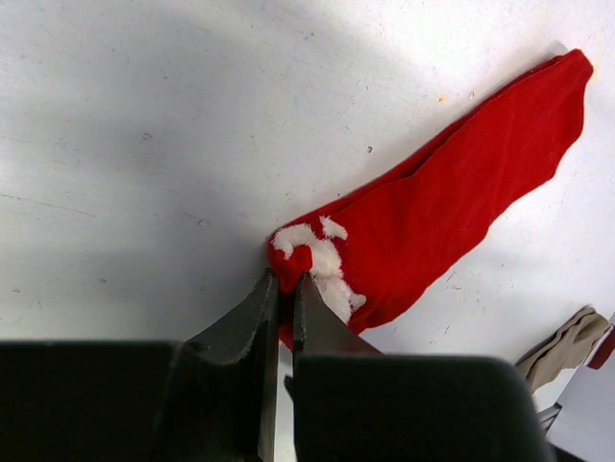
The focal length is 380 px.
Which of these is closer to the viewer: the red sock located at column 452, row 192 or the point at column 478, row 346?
The red sock located at column 452, row 192, by the look of it.

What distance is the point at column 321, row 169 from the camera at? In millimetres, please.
Looks like 149 millimetres.

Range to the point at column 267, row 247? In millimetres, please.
It's 151 millimetres away.

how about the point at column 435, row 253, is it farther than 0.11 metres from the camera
yes

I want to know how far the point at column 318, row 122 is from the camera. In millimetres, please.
I'd say 139 millimetres.

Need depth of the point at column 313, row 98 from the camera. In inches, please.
Estimated at 5.3 inches.

